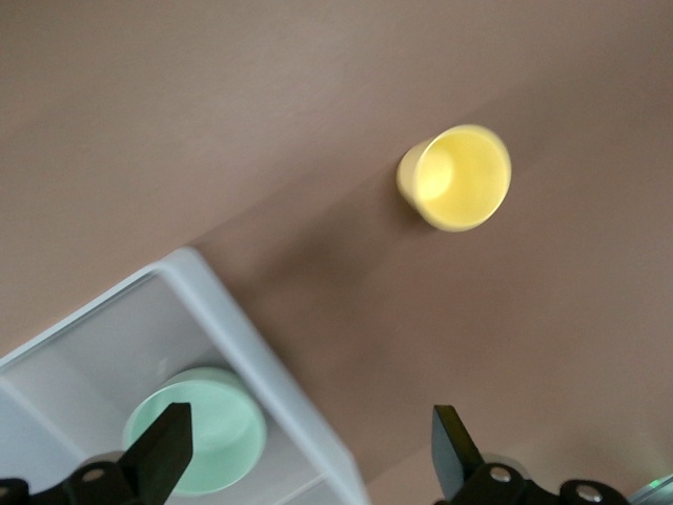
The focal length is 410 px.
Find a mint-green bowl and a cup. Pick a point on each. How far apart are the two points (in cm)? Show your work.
Mint-green bowl: at (227, 420), depth ≈ 41.7 cm
Cup: at (454, 176), depth ≈ 37.8 cm
Difference in the image plane ≈ 32.9 cm
Depth difference = 41.7 − 37.8 = 3.9 cm
Straight-line distance = √(difference in the image plane² + depth difference²) = √(32.9² + 3.9²) = 33.1 cm
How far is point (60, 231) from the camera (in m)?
0.348
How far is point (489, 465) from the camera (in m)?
0.109
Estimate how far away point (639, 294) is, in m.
0.457
